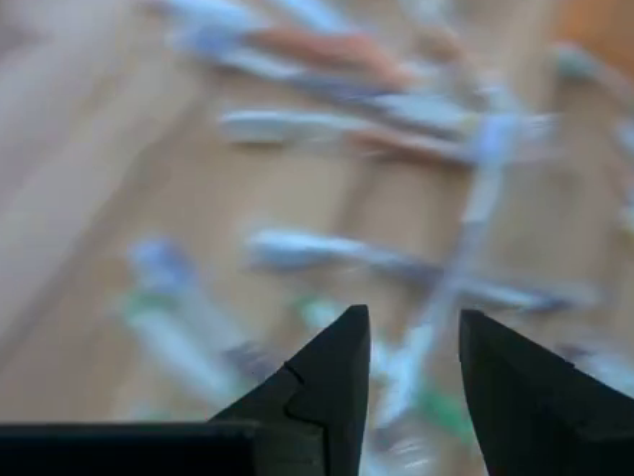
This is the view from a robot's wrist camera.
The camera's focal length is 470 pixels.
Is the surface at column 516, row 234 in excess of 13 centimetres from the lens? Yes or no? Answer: Yes.
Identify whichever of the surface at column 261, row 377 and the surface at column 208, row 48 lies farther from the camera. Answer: surface at column 208, row 48
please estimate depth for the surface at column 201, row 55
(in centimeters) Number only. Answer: 27.3
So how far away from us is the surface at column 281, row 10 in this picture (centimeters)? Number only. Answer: 28.9
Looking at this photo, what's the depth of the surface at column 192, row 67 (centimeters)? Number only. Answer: 27.0
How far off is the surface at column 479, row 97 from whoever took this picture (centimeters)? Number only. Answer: 30.3
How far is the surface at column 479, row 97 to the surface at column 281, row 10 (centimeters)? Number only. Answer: 13.7
